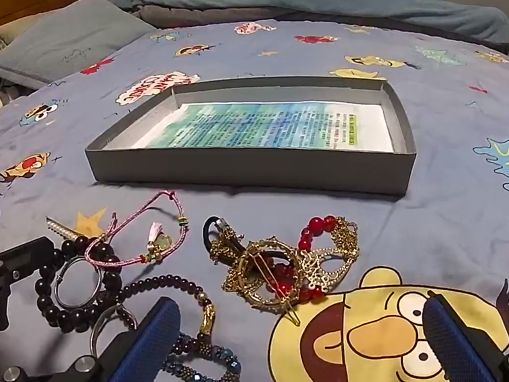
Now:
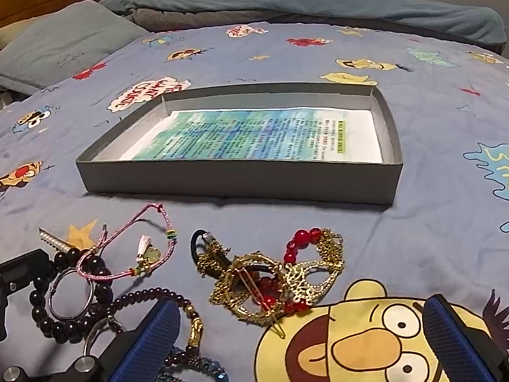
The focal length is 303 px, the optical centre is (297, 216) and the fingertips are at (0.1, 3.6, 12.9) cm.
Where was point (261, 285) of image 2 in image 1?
[276, 272]
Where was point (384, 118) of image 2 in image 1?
[395, 112]
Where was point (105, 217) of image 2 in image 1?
[114, 205]
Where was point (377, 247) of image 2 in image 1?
[391, 235]
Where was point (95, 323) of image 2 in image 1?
[103, 311]
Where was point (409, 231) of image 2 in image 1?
[422, 220]
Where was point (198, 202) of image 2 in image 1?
[210, 191]
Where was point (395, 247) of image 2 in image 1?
[409, 235]
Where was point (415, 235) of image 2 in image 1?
[428, 225]
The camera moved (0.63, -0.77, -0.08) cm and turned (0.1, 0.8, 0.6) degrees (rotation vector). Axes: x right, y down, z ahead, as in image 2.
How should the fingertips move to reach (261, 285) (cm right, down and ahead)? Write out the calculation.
Same point in image 1: (276, 272)
Lens distortion: too large to triangulate
Estimated depth: about 17.3 cm
Right of the camera = (x - centre x) * depth / focal length = (261 - 297) * 17.3 / 303 = -2.1 cm
Down from the camera = (y - centre y) * depth / focal length = (285 - 216) * 17.3 / 303 = 3.9 cm
Offset = (right, down, depth) - fingertips = (-2.1, 3.9, 17.3) - (0.1, 3.6, 12.9) = (-2.2, 0.3, 4.4) cm
Between the fingers? no
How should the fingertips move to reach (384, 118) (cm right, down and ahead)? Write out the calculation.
Same point in image 1: (395, 112)
Lens distortion: too large to triangulate
Estimated depth: about 28.4 cm
Right of the camera: about 8.8 cm
Down from the camera: about -9.9 cm
Offset = (right, down, depth) - fingertips = (8.8, -9.9, 28.4) - (0.1, 3.6, 12.9) = (8.7, -13.5, 15.5) cm
Between the fingers? no
